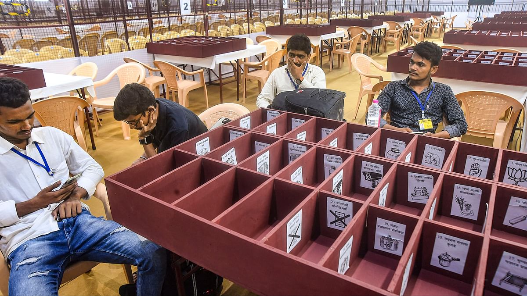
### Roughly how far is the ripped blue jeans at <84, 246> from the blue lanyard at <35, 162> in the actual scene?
Around 0.41m.

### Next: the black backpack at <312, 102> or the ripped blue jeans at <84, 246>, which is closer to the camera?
It looks like the ripped blue jeans is nearer.

